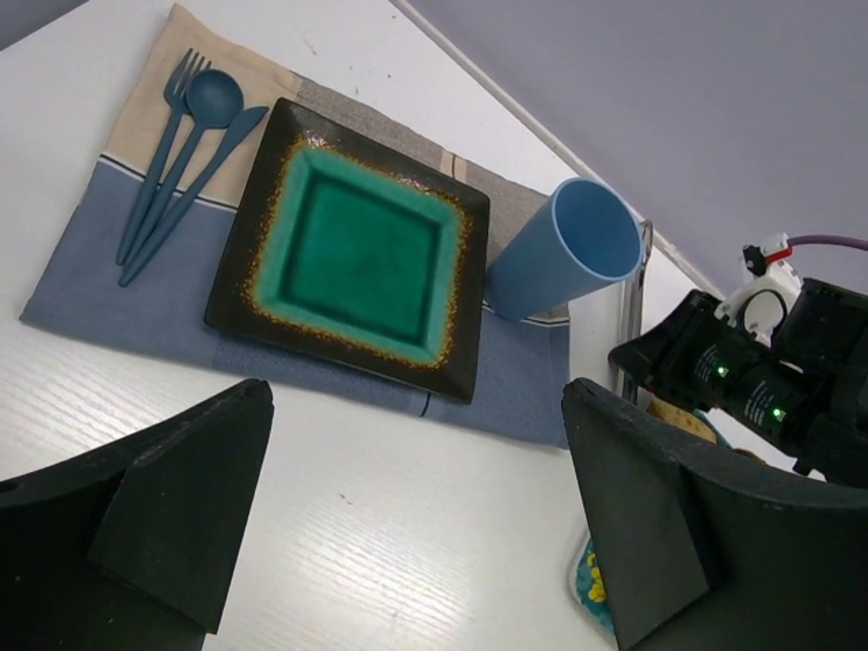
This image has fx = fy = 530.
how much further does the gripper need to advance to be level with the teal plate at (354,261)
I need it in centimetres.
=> 22.5 cm
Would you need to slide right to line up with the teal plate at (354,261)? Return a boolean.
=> false
